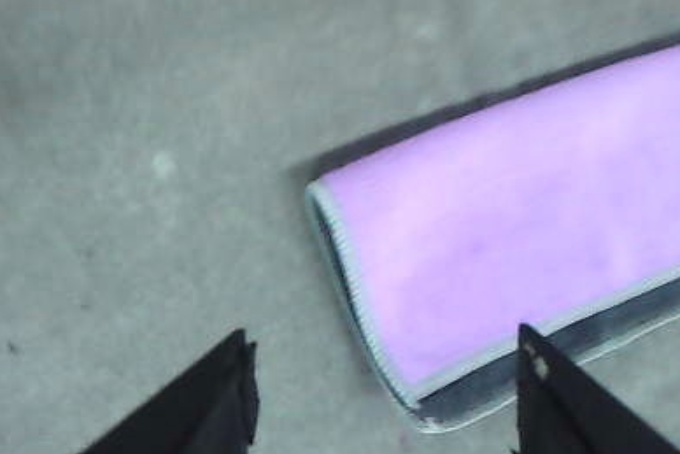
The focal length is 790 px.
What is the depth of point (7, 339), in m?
0.298
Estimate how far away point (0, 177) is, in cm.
30.1
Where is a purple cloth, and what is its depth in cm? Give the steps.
Pixel: (589, 190)
Edge pixels: (547, 87), (631, 291)
Span in pixels = √((631 − 547)² + (291 − 87)²) = 221 px
Physical span ≈ 10.3 cm
Depth = focal length × physical span ÷ span in pixels = 790 × 10.3 ÷ 221 = 36.8 cm
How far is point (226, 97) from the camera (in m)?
0.328
